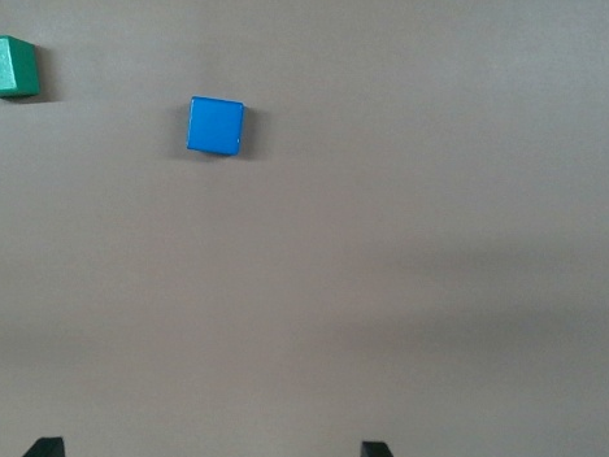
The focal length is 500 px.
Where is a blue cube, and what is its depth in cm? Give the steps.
Pixel: (216, 126)
Edge pixels: (188, 123), (243, 130)
Size in pixels = √((243 - 188)² + (130 - 123)²) = 55 px
Actual size ≈ 5.4 cm
Depth = focal length · actual size / size in pixels = 500 · 5.4 / 55 = 49.1 cm
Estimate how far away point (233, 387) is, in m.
0.605
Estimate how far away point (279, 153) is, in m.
0.533
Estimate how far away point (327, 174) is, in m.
0.537
